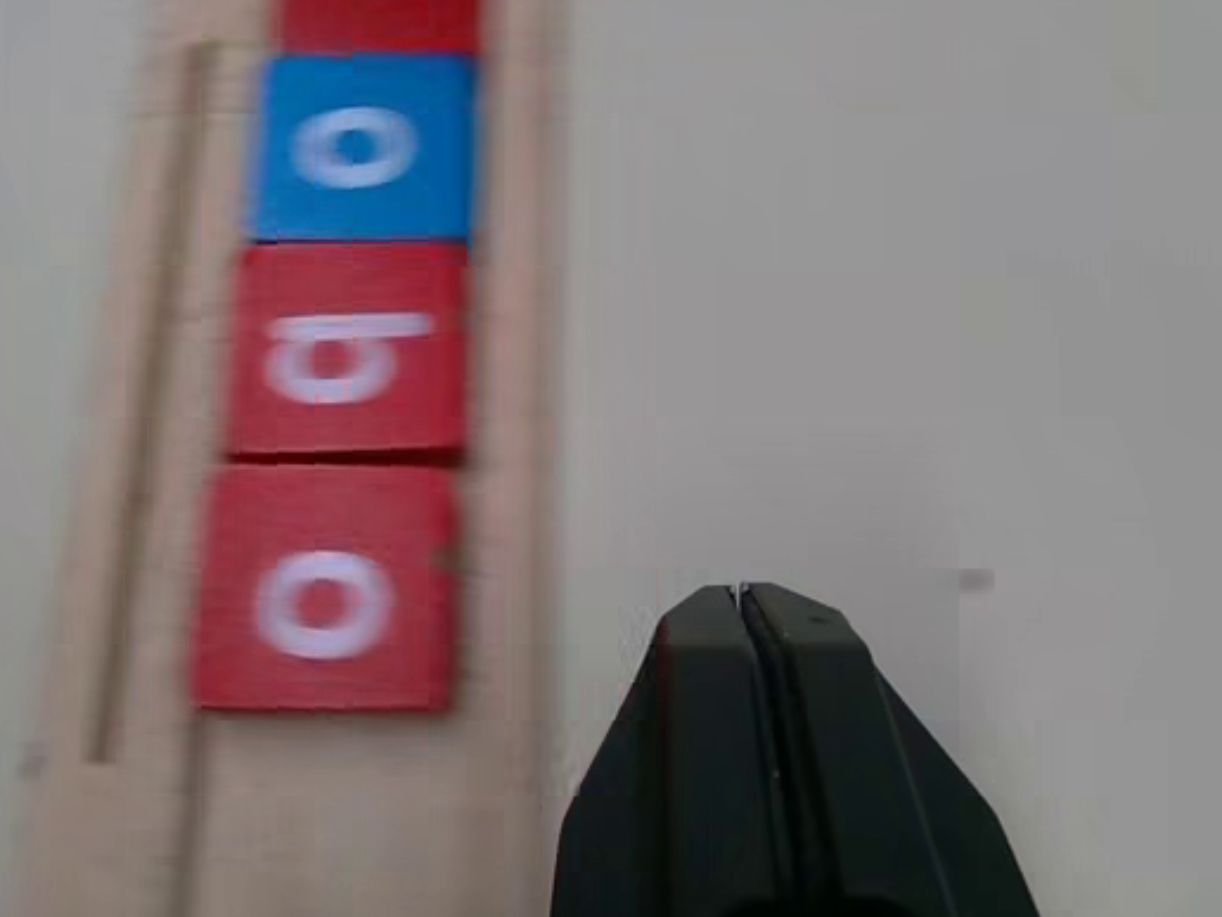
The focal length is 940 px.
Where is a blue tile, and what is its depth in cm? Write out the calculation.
Pixel: (363, 150)
Edges: (256, 148), (472, 148)
Size in pixels = 472 - 256 = 216 px
Real size ≈ 3.2 cm
Distance from the camera = focal length * real size / size in pixels = 940 * 3.2 / 216 = 13.9 cm
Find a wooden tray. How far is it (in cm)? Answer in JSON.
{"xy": [242, 880], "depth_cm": 11.3}
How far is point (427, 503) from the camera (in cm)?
12.4
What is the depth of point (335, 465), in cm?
12.6
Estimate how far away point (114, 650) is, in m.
0.120
